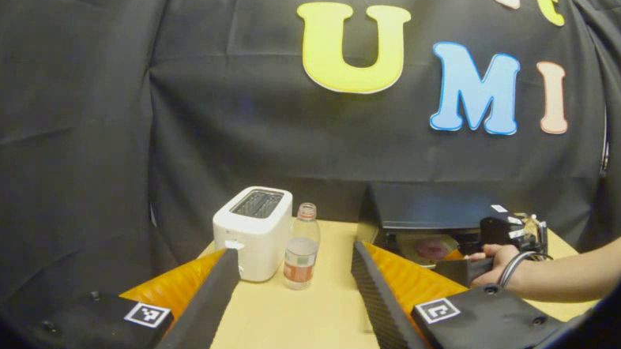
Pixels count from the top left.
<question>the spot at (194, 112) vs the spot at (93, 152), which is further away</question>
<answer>the spot at (194, 112)</answer>
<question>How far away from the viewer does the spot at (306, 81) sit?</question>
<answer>695 mm</answer>
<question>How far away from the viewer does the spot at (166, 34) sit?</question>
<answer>646 mm</answer>
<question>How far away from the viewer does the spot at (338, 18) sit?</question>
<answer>623 mm</answer>
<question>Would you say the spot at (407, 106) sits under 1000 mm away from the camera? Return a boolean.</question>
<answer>true</answer>
